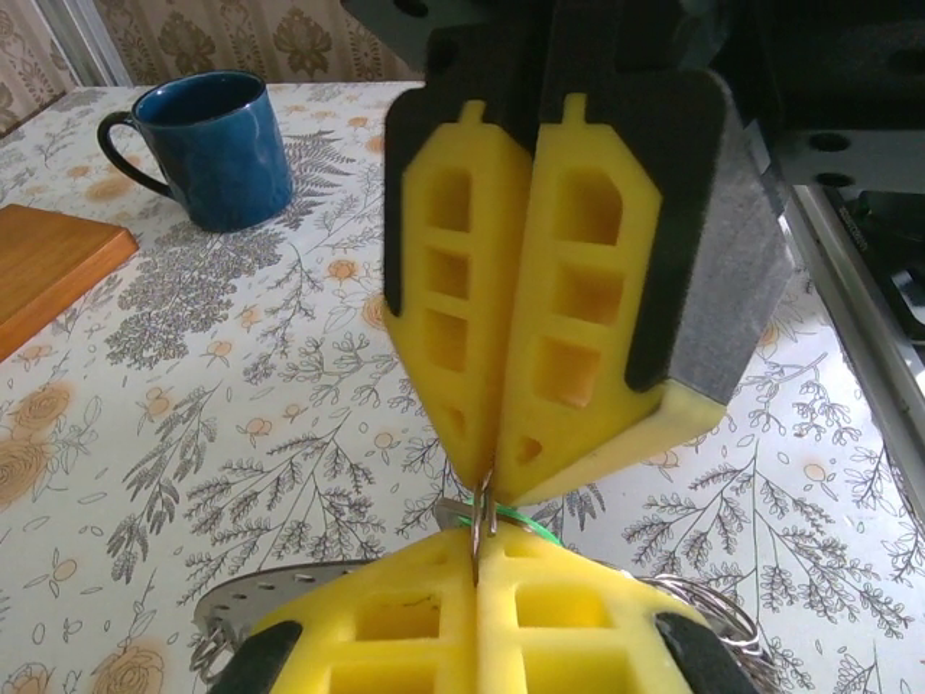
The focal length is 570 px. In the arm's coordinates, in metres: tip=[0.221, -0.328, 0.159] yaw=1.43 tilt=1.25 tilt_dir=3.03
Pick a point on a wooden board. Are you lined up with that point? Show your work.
Wooden board: at (55, 253)
Spot straight below the gripper: below the image
Error right in the image: about -0.294 m
Error up in the image: about 0.273 m
Image right, in the arm's axes = (cos(yaw), sin(yaw)) = (cos(1.43), sin(1.43)) = (0.140, 0.990)
Image up, in the arm's axes = (-sin(yaw), cos(yaw)) = (-0.990, 0.140)
Move = error right * image right + error up * image up = -0.294 * (0.140, 0.990) + 0.273 * (-0.990, 0.140) = (-0.311, -0.253) m
Goal = tip + move = (0.221, -0.328) + (-0.311, -0.253) = (-0.090, -0.581) m
Length of the move = sqrt((-0.311)^2 + (-0.253)^2) = 0.401 m
Lined up (within 0.02 m)? 0.401 >= 0.02, so no
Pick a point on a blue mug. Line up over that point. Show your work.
Blue mug: at (210, 130)
Spot straight below the gripper: below the image
Error right in the image: about -0.170 m
Error up in the image: about 0.306 m
Image right, in the arm's axes = (cos(yaw), sin(yaw)) = (cos(1.43), sin(1.43)) = (0.140, 0.990)
Image up, in the arm's axes = (-sin(yaw), cos(yaw)) = (-0.990, 0.140)
Move = error right * image right + error up * image up = -0.170 * (0.140, 0.990) + 0.306 * (-0.990, 0.140) = (-0.327, -0.125) m
Goal = tip + move = (0.221, -0.328) + (-0.327, -0.125) = (-0.106, -0.453) m
Length of the move = sqrt((-0.327)^2 + (-0.125)^2) = 0.350 m
Lined up already (within 0.02 m)? 0.350 >= 0.02, so no
